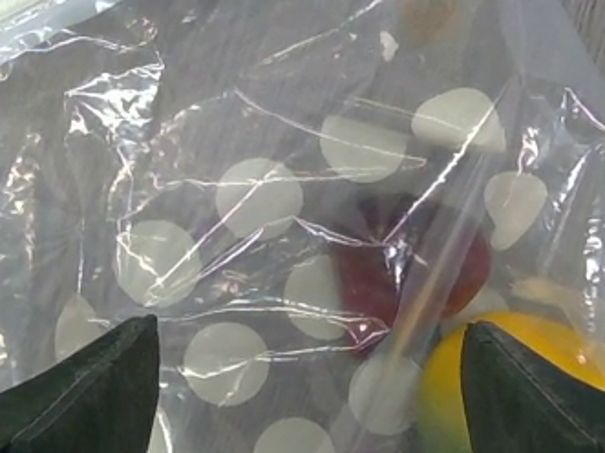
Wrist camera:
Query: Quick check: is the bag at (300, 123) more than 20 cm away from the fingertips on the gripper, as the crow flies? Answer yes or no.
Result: No.
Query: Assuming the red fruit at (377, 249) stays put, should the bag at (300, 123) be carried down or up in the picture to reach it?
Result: Down.
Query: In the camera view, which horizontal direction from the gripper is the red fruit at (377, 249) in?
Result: Right.
